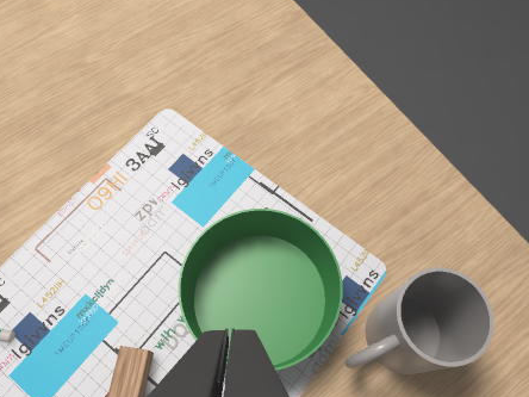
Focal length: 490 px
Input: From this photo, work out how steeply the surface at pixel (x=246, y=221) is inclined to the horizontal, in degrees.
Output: About 85°
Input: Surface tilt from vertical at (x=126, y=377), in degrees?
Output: About 90°
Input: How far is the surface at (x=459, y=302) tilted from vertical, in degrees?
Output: About 0°
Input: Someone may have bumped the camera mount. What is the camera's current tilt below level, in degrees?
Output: About 68°
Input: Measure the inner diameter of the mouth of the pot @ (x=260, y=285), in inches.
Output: About 5.2 in
